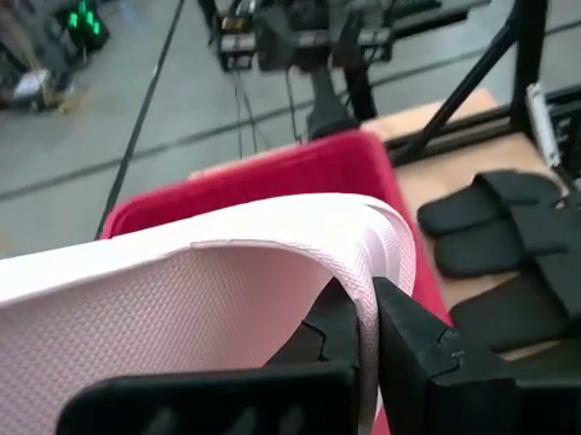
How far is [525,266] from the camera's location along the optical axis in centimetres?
55.7

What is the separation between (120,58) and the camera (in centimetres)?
452.5

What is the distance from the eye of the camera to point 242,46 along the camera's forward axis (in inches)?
16.14

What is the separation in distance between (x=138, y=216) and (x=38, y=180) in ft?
10.261

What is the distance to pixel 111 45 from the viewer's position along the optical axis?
488.3 cm

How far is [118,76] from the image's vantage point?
417.7 centimetres

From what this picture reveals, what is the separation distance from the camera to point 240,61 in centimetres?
42.3

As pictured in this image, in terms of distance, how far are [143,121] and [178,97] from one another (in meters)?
0.363

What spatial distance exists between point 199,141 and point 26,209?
1340 mm

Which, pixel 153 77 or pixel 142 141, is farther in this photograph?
pixel 153 77

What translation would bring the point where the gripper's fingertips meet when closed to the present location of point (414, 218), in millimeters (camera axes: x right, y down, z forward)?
(211, -19, 604)

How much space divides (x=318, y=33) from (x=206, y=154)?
8.093ft

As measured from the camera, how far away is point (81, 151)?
335.3cm

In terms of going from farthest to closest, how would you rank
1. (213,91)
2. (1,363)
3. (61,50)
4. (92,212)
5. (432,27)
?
(61,50), (213,91), (92,212), (432,27), (1,363)

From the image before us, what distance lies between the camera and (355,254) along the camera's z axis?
0.097 metres

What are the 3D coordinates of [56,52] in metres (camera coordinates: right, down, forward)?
(-2.610, -1.853, 4.650)

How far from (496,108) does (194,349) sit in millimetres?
871

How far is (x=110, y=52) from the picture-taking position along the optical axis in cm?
473.6

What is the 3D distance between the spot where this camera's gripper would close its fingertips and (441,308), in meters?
0.315

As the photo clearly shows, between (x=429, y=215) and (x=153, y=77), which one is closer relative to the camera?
(x=429, y=215)

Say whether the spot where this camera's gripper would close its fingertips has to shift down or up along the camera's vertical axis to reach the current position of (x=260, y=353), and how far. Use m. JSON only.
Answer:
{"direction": "down", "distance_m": 0.030}

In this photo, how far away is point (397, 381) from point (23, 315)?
3.75 inches

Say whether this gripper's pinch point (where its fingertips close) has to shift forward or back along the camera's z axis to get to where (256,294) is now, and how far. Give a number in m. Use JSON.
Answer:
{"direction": "forward", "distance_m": 0.030}

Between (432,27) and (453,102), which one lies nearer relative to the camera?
(453,102)

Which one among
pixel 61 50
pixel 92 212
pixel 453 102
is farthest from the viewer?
pixel 61 50

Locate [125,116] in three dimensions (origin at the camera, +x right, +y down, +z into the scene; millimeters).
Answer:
(-1417, -873, 3537)

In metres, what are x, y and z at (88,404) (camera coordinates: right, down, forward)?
(-0.018, 0.017, 0.037)
